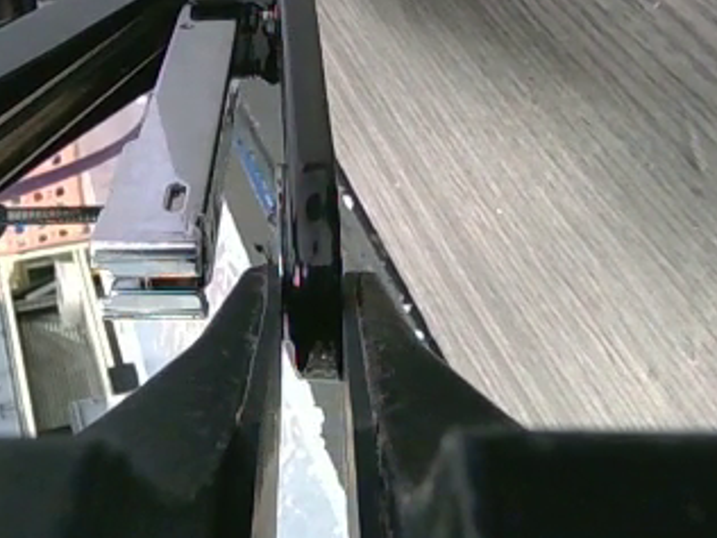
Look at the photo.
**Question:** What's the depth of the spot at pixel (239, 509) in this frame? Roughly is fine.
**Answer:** 65 millimetres.

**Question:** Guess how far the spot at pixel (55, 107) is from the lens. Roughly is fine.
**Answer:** 185 millimetres.

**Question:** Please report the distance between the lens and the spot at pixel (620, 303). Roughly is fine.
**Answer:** 180 millimetres.

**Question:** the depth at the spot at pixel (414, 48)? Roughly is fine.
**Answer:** 235 millimetres.

